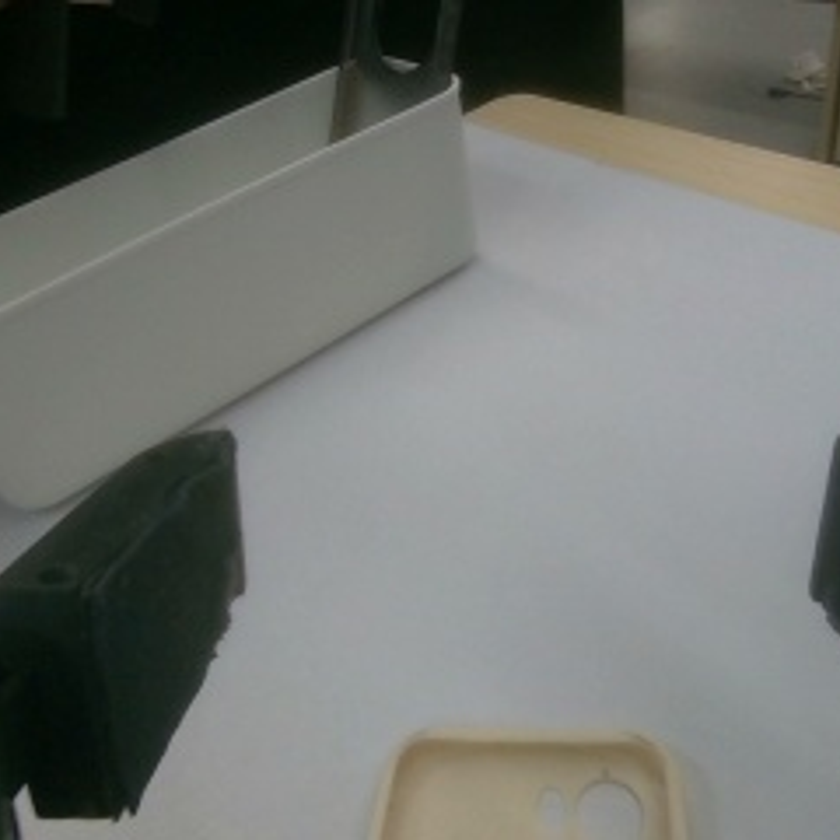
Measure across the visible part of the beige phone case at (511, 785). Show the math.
True span ~ 8.1 cm
Opposite edges: (383, 785), (680, 785)
Span in pixels = 680 - 383 = 297 px
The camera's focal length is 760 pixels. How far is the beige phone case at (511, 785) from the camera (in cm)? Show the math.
Depth = focal length * true span / span in pixels = 760 * 8.1 / 297 = 20.7 cm
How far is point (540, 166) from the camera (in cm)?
49.2
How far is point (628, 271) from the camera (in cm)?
38.6
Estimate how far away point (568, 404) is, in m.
0.323
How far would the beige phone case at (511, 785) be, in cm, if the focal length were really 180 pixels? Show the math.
Depth = focal length * true span / span in pixels = 180 * 8.1 / 297 = 4.9 cm
